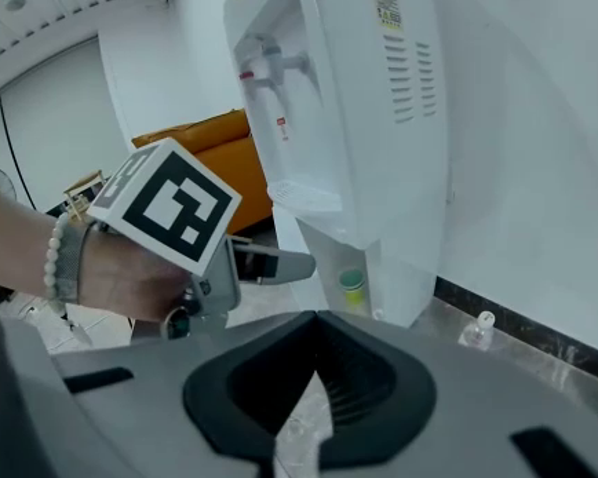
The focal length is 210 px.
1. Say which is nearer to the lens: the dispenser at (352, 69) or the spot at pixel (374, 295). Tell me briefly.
Going with the dispenser at (352, 69).
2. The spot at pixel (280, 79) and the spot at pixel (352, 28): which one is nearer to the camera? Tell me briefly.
It looks like the spot at pixel (352, 28) is nearer.
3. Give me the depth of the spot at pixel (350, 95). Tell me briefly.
It's about 18.2 cm away.
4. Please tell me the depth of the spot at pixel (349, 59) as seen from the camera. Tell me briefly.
That's 16.4 cm.
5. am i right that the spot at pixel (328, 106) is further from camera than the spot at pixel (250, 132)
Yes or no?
No.
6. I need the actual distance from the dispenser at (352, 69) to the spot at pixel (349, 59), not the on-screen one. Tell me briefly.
Somewhere around 1.1 cm.
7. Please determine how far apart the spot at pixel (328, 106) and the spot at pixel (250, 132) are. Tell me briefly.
Looks like 84.5 cm.
